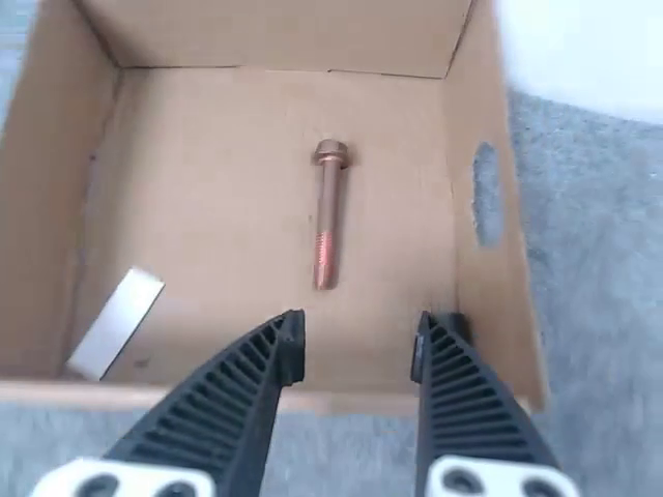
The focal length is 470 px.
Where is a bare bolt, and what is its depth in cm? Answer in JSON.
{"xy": [328, 213], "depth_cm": 21.9}
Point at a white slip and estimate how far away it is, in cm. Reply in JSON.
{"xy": [117, 322], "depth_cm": 21.0}
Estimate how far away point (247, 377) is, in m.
0.101
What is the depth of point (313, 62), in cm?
25.0
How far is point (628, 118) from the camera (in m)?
0.262
